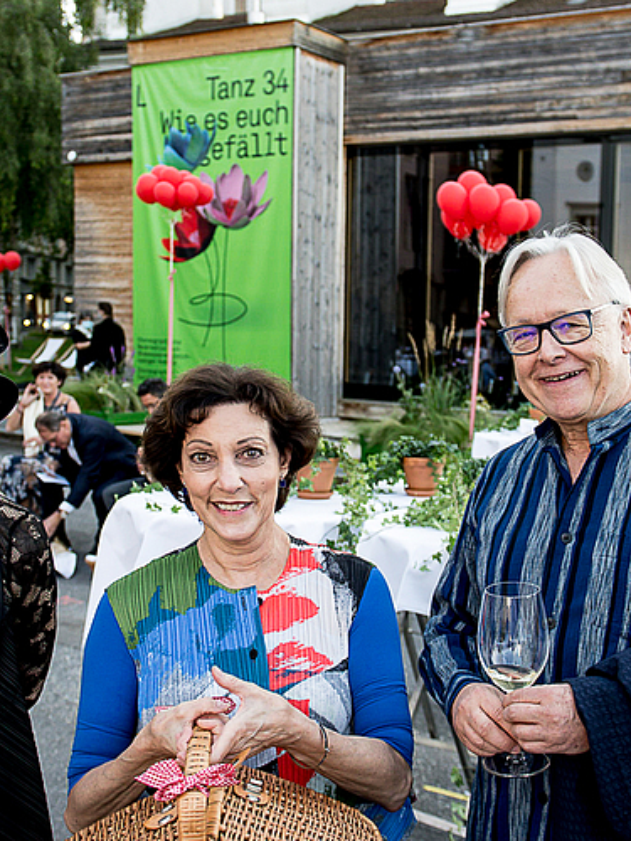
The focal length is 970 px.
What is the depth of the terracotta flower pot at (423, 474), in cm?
477.3
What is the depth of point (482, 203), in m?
6.66
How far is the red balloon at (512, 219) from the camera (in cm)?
678.5
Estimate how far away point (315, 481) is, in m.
4.60
